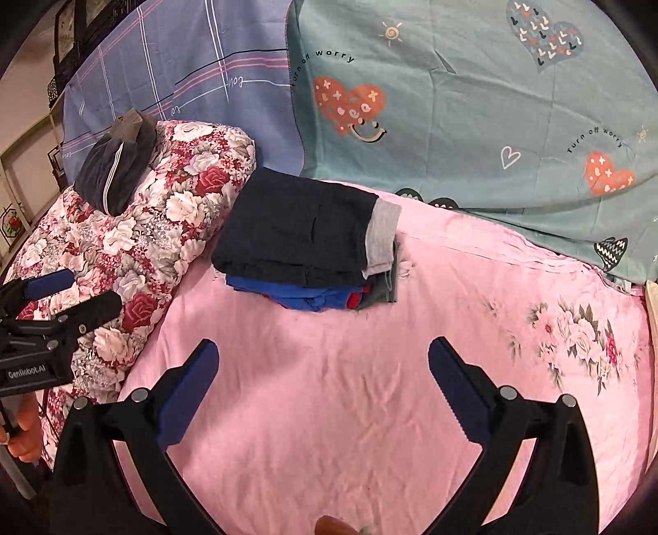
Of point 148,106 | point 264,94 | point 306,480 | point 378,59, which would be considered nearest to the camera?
point 306,480

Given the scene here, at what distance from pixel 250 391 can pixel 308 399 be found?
7.8cm

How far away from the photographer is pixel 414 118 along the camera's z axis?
38.2cm

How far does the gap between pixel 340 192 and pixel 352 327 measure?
18.8cm

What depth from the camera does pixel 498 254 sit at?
1.331ft

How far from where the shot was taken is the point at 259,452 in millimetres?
241

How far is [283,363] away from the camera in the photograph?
0.323 metres

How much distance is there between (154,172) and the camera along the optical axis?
39.4cm

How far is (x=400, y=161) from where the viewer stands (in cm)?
46.7

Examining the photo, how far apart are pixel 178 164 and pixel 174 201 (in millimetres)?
86

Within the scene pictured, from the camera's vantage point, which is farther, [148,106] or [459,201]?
[148,106]

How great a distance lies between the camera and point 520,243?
39.9cm

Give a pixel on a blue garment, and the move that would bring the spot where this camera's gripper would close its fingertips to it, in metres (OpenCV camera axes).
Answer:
(304, 296), offset (-0.029, 0.000, 0.202)

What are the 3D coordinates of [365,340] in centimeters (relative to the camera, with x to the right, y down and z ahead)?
(5.4, 9.8, 34.0)

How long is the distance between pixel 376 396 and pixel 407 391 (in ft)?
0.133

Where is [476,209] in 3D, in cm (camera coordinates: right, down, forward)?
(30.3, -12.0, 44.1)

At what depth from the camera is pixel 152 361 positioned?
31.7 centimetres

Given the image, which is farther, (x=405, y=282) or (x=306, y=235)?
(x=405, y=282)
